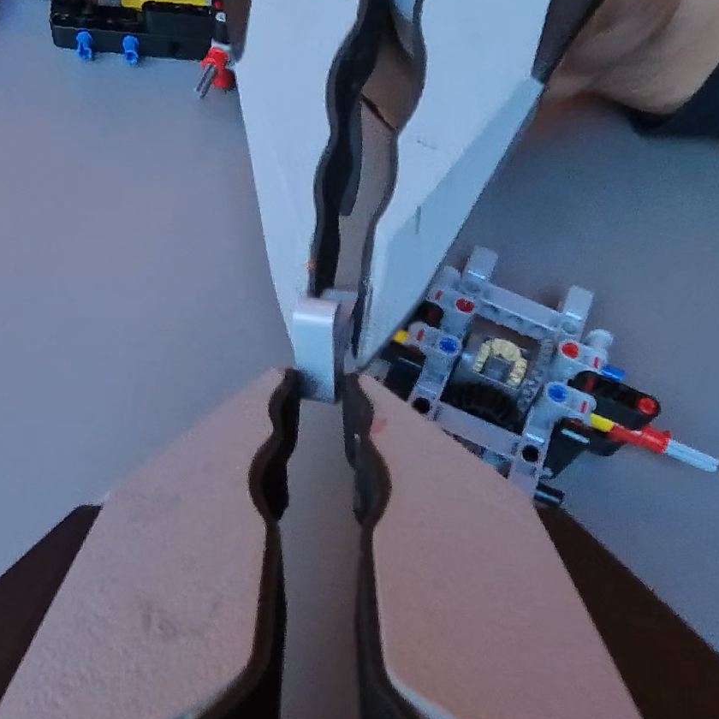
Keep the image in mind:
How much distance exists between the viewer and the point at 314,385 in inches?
5.51

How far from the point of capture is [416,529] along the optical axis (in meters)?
0.09

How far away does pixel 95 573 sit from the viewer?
0.262 ft

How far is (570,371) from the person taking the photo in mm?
199

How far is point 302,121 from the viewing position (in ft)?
0.49

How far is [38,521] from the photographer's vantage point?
0.16 m

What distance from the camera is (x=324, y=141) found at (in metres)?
0.15

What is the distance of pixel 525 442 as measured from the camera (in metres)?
0.19
